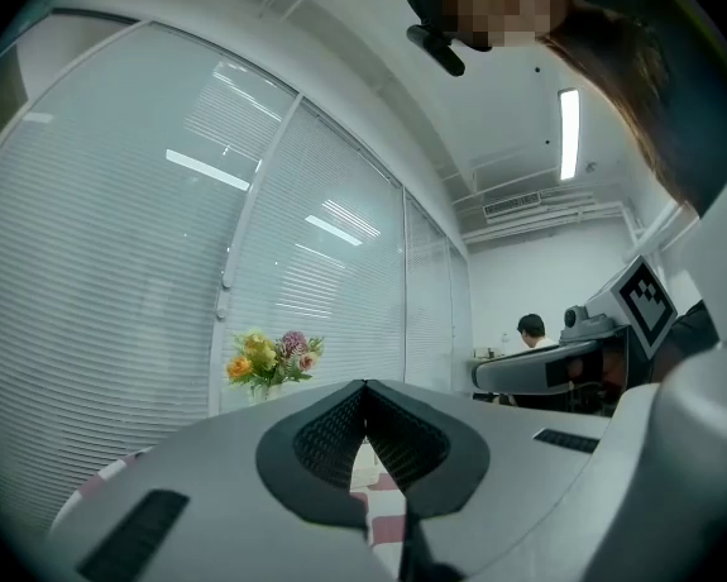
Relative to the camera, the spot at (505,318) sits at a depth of 272 cm.
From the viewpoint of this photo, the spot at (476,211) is 319 cm away.
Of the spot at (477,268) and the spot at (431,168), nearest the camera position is the spot at (431,168).
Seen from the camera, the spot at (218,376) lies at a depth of 46 cm.
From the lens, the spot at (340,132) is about 106 cm away.
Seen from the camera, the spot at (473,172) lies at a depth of 250 cm.
